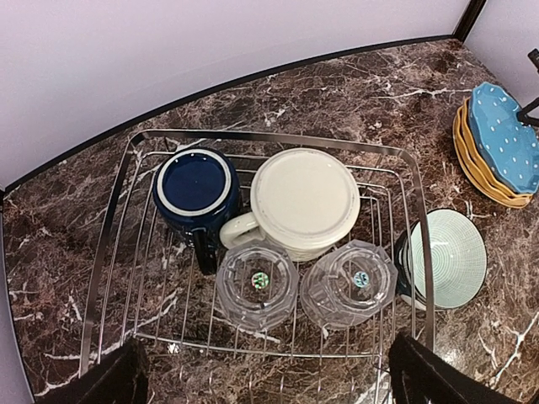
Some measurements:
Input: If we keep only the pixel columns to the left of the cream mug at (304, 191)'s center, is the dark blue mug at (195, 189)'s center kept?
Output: Yes
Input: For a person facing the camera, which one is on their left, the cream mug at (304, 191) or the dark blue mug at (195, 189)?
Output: The cream mug
